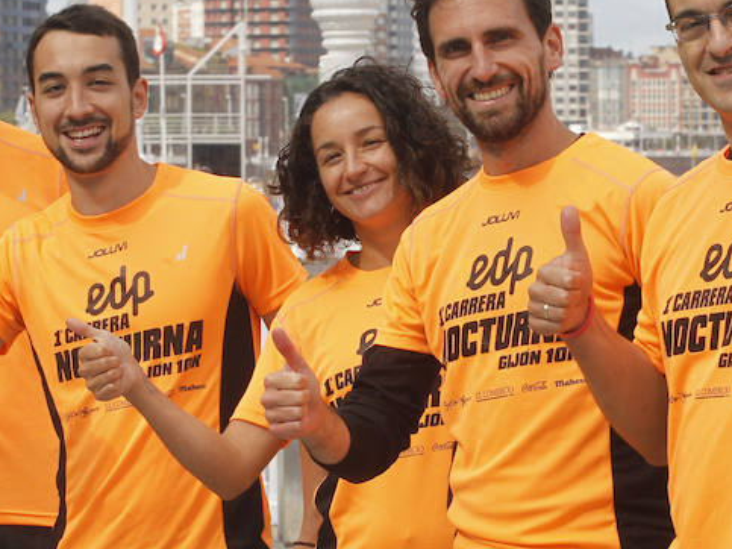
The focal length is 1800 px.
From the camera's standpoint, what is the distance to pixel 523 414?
3.28 m

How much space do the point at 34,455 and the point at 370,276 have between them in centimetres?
93

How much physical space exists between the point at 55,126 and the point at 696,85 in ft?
4.62

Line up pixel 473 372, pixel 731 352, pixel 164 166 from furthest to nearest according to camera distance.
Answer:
pixel 164 166, pixel 473 372, pixel 731 352

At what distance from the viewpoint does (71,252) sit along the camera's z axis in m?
3.87

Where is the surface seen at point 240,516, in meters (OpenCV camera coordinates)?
(-0.26, 0.51, 3.78)

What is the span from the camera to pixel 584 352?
3.04 metres

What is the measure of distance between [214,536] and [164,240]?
0.63 m

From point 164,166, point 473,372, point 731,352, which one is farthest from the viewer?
point 164,166

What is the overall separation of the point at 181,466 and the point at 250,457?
20 cm

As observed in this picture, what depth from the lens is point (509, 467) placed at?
327 cm

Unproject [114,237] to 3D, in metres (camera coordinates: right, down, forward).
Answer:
(-0.54, -0.08, 3.85)

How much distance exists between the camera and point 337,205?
385 cm

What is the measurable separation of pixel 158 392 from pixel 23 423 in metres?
0.87

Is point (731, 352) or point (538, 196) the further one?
point (538, 196)

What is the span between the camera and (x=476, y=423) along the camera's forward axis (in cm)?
333

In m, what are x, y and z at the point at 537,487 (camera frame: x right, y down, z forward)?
(0.31, 0.38, 3.24)

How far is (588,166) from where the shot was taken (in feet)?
11.2

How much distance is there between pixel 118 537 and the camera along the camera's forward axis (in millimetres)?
3719

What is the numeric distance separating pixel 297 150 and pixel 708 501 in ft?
4.82

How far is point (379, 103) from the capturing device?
3823mm

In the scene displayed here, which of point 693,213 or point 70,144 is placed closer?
point 693,213
